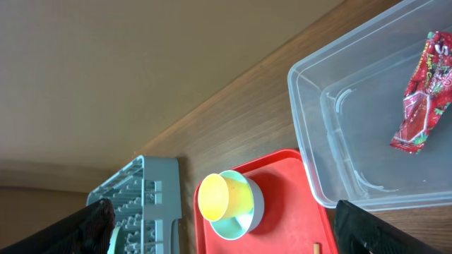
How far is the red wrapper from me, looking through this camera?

Close to 254mm.

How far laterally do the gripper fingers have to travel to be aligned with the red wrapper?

From here, 227mm to the right.

